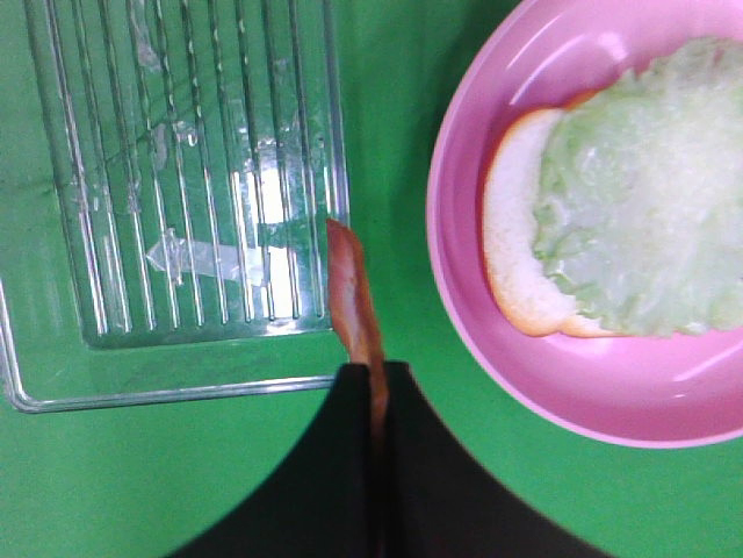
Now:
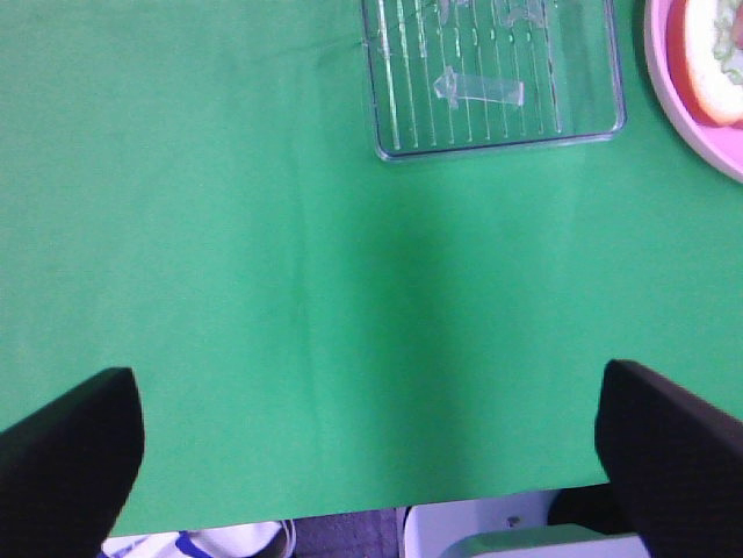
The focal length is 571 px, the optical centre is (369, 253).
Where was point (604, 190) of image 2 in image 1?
hidden
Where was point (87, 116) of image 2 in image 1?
out of view
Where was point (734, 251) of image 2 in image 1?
[545, 468]
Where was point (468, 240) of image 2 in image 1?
[202, 447]
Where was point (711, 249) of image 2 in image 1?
[515, 465]
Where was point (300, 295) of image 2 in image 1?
out of view
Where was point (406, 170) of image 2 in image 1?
[118, 360]
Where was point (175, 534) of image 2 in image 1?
out of view
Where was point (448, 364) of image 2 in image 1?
out of view
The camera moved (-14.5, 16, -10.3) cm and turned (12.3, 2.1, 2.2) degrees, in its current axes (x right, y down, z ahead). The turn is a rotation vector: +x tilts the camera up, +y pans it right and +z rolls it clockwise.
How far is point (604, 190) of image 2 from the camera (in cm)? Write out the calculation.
In image 1: hidden, so can't triangulate
Depth by eye ≈ 35.5 cm
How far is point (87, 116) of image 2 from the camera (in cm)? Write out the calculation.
In image 1: out of view, so can't triangulate
Depth by eye ≈ 33.8 cm
